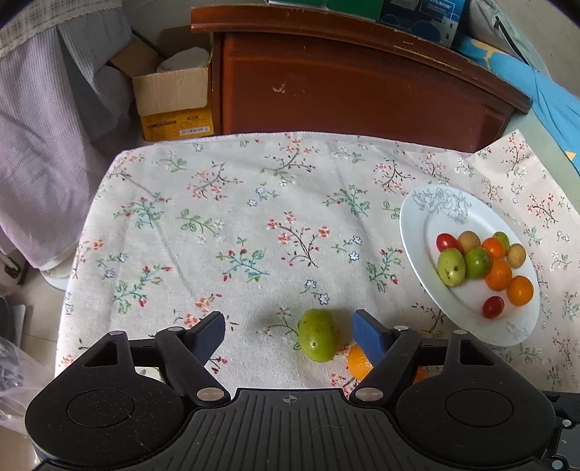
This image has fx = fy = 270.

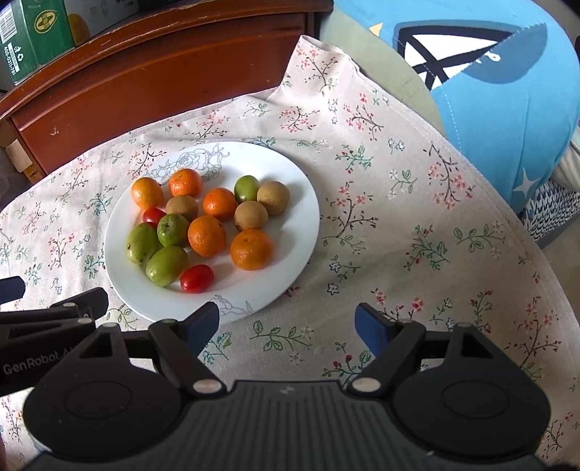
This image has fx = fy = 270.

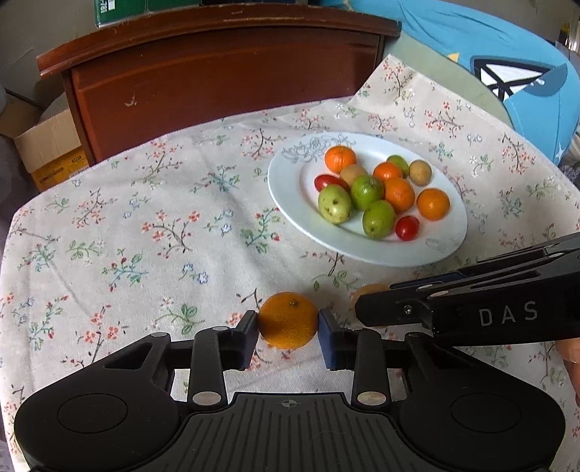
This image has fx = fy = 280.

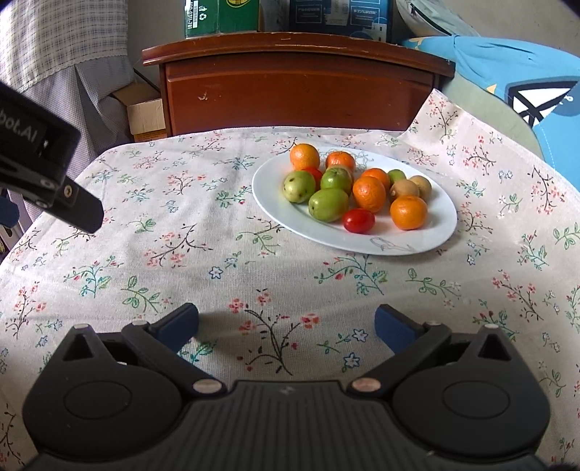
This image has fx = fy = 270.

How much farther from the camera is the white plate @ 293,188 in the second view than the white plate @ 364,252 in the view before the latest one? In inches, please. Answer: 1.7in
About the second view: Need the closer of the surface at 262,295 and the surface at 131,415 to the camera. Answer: the surface at 131,415
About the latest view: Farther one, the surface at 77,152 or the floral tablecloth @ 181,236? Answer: the surface at 77,152
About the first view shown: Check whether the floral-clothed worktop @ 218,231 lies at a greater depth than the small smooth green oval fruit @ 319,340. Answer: yes
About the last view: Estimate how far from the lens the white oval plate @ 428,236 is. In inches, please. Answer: about 7.8in
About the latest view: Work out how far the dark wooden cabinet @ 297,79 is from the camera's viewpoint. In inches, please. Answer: about 13.7in
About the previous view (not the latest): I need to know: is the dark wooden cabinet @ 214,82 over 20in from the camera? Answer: no
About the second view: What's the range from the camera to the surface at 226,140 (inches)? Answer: about 11.5in
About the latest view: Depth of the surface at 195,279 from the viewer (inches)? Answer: about 6.9in
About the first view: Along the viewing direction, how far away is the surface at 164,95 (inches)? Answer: about 13.3in
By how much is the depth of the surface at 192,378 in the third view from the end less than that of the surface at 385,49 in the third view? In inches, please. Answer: 12.7in
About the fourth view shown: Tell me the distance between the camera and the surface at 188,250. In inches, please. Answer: about 7.8in
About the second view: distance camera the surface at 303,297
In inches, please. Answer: about 7.9in
